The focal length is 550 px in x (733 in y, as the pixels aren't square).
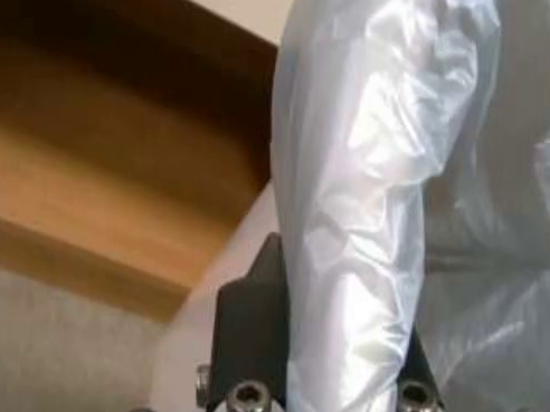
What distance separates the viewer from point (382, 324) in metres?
0.101

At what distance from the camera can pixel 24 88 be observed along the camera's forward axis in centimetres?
53.9

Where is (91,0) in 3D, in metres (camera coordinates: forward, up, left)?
(0.665, 0.186, 0.223)

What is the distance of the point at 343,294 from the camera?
0.101m

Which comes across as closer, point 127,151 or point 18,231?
point 18,231

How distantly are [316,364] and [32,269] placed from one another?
1.514 ft

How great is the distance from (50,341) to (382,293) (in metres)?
0.450

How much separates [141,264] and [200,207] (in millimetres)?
97

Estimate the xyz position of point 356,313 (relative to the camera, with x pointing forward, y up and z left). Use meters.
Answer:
(0.100, -0.015, -0.015)

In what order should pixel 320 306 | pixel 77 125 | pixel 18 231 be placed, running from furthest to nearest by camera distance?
pixel 77 125 → pixel 18 231 → pixel 320 306

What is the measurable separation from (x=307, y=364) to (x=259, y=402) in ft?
0.033

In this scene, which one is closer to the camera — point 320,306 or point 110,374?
point 320,306

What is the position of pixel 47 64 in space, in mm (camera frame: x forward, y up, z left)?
(574, 112, 240)

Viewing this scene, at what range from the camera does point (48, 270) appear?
49.6 centimetres

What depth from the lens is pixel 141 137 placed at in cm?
58.5

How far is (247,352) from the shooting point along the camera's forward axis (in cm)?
11.4

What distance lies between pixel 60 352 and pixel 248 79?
1.220 ft

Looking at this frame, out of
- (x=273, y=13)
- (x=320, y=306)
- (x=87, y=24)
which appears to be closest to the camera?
(x=320, y=306)

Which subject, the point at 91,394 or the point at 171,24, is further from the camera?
the point at 171,24

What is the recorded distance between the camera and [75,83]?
1.899 feet

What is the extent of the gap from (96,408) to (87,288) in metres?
0.088

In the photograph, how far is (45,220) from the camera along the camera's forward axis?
1.548 ft

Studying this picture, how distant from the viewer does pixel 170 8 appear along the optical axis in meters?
0.683
